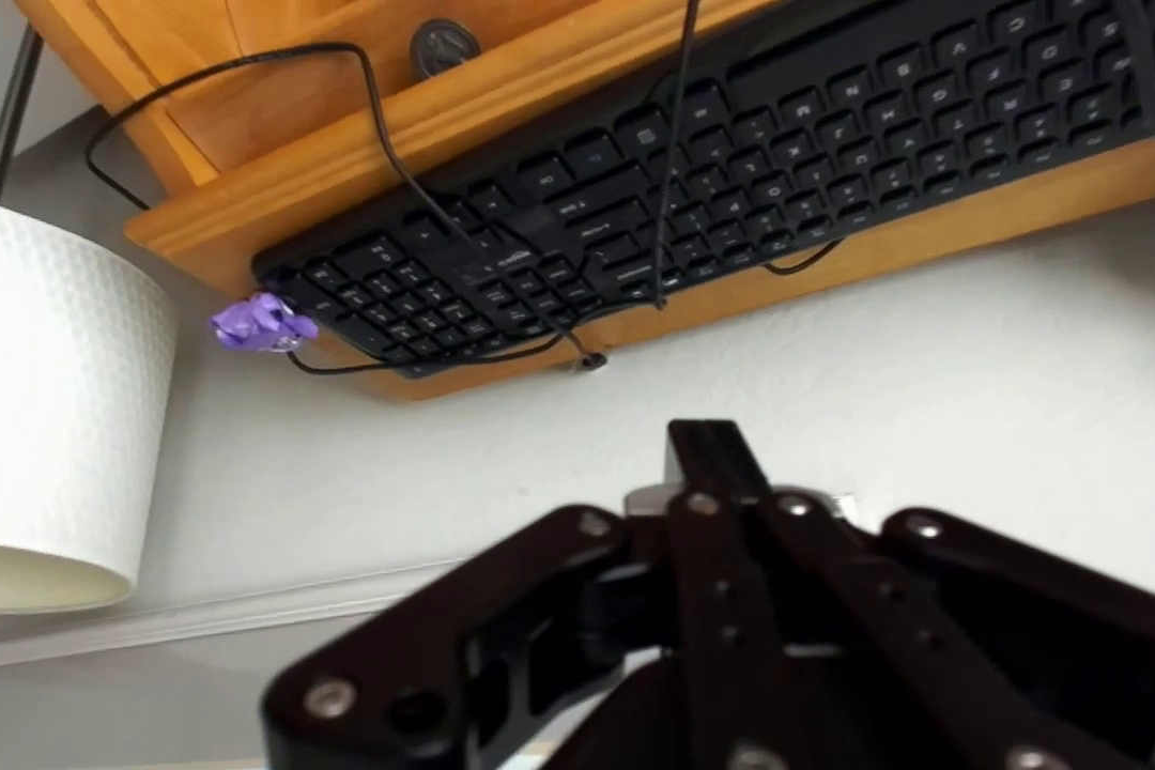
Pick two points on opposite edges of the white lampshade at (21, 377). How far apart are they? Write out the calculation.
True size: about 30.5 cm
Endpoints: (21, 214), (21, 614)
Apparent size = 614 - 214 = 400 px
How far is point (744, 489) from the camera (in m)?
0.14
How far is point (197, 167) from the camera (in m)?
0.40
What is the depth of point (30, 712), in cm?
69.4
